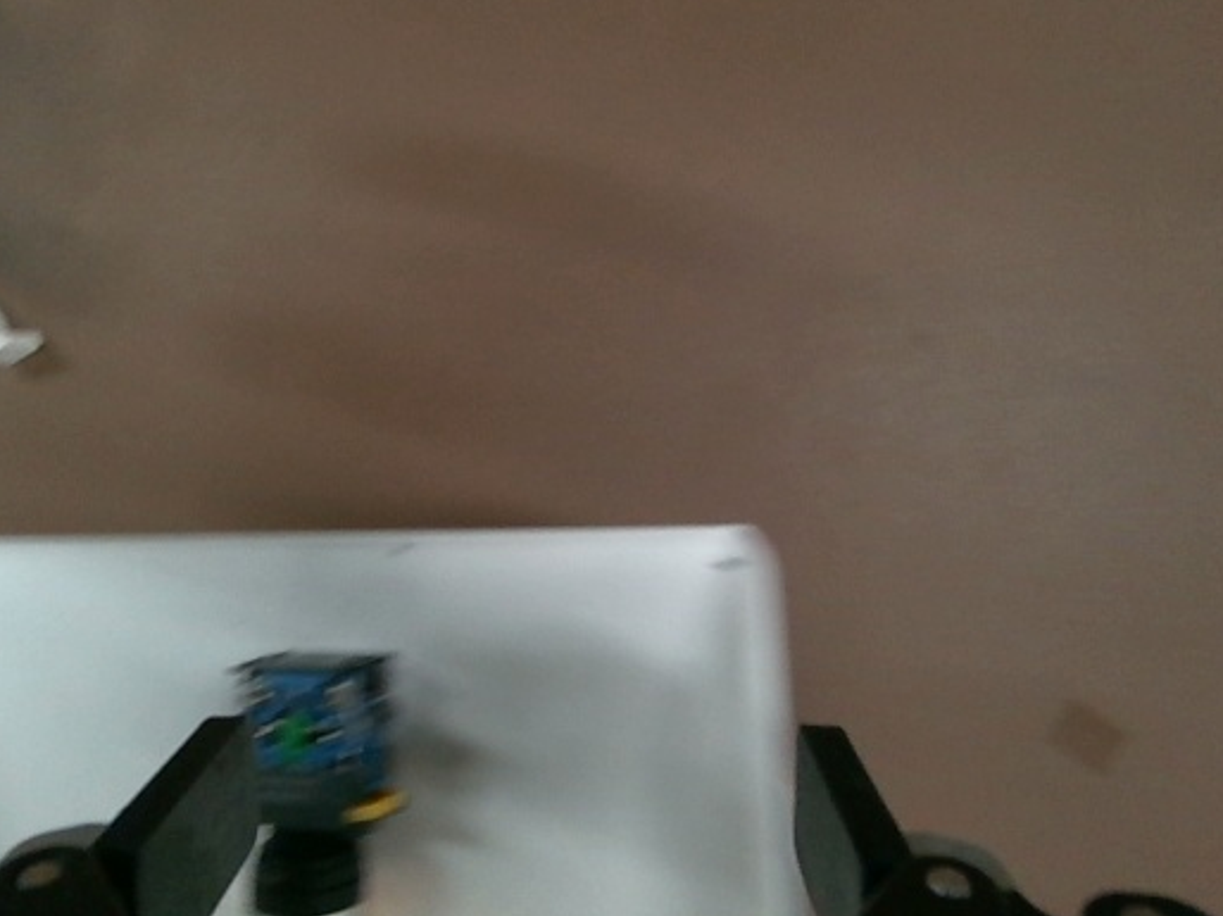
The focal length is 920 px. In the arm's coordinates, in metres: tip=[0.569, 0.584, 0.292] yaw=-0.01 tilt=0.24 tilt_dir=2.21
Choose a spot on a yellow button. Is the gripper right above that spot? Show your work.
Yellow button: pixel (377, 807)
Spot straight below the gripper: (601, 644)
Error right in the picture ~ -0.056 m
Error up in the picture ~ -0.038 m
Picture right, in the arm's axes = (cos(yaw), sin(yaw)) = (cos(-0.01), sin(-0.01)) = (1.000, -0.010)
Picture up, in the arm's axes = (-sin(yaw), cos(yaw)) = (0.010, 1.000)
Move = error right * picture right + error up * picture up = -0.056 * (1.000, -0.010) + (-0.038) * (0.010, 1.000) = (-0.056, -0.037) m
Target = tip + move = (0.569, 0.584) + (-0.056, -0.037) = (0.513, 0.547) m
Distance to move = sqrt((-0.056)**2 + (-0.037)**2) = 0.067 m
Lined up (within 0.02 m)? 0.067 >= 0.02, so no
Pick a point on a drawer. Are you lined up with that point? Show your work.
Drawer: pixel (612, 643)
Spot straight below the gripper: (601, 644)
Error right in the picture ~ 0.003 m
Error up in the picture ~ 0.000 m
Picture right, in the arm's axes = (cos(yaw), sin(yaw)) = (cos(-0.01), sin(-0.01)) = (1.000, -0.010)
Picture up, in the arm's axes = (-sin(yaw), cos(yaw)) = (0.010, 1.000)
Move = error right * picture right + error up * picture up = 0.003 * (1.000, -0.010) + 0.000 * (0.010, 1.000) = (0.003, 0.000) m
Target = tip + move = (0.569, 0.584) + (0.003, 0.000) = (0.572, 0.584) m
Distance to move = sqrt(0.003**2 + 0.000**2) = 0.003 m
Lined up (within 0.02 m)? 0.003 < 0.02, so yes
